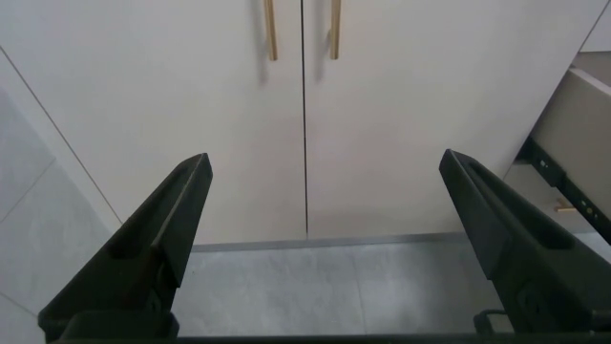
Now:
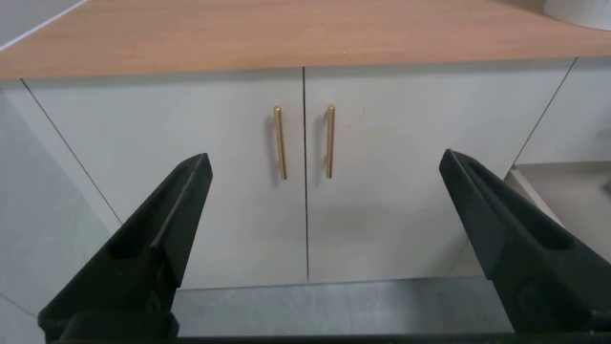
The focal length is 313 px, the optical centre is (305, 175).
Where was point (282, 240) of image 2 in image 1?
[274, 172]
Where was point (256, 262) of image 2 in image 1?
[243, 206]
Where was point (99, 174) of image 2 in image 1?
[23, 50]
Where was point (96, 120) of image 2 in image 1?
out of view
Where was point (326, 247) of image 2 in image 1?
[330, 184]
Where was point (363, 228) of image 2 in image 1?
[376, 156]
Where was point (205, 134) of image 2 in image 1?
out of view
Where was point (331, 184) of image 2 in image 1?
[337, 80]
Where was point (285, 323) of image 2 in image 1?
[280, 289]
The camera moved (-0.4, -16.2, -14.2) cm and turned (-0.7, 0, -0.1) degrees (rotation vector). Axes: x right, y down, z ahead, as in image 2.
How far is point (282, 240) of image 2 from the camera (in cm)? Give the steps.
In image 1: (274, 172)
Lens distortion: small
Corrected for the turn = (274, 172) rotated by (0.7, 0, 0.1) degrees = (274, 168)
Parallax in y = 168 - 240 = -72 px
Pixels from centre = 168 - 175 = -7 px
Depth = (focal length * move down - pixels from centre * move ahead) / parallax = (313 * (-16.2) - (-7) * (-14.2)) / (-72) = (-5070.6 - 99.4) / (-72) = -5170 / (-72) = 71.8 cm
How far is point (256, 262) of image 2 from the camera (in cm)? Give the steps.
In image 1: (243, 206)
Lens distortion: small
Corrected for the turn = (243, 206) rotated by (0.7, 0, 0.1) degrees = (243, 202)
Parallax in y = 202 - 262 = -60 px
Pixels from centre = 202 - 175 = 27 px
Depth = (focal length * move down - pixels from centre * move ahead) / parallax = (313 * (-16.2) - 27 * (-14.2)) / (-60) = (-5070.6 - (-383.4)) / (-60) = -4687.2 / (-60) = 78.1 cm
